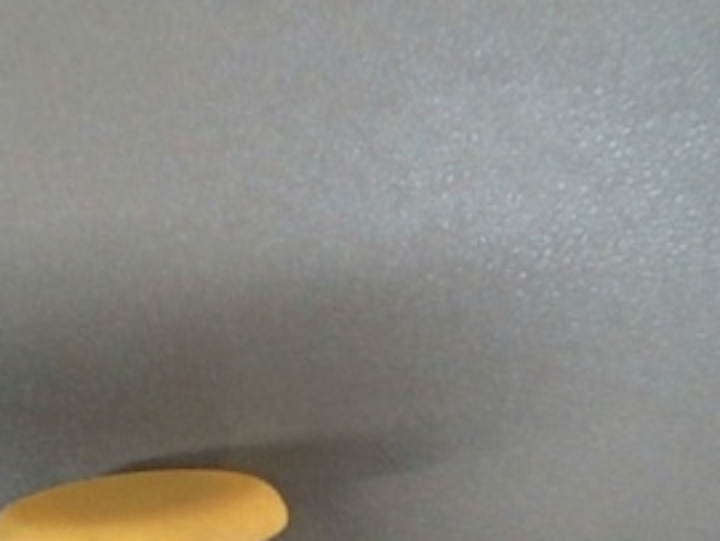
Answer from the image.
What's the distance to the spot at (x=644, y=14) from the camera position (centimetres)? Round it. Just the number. 15
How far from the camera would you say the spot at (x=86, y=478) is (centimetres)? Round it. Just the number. 15
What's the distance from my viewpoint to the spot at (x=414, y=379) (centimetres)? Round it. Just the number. 15
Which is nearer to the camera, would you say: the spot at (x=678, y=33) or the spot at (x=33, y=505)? spot at (x=33, y=505)
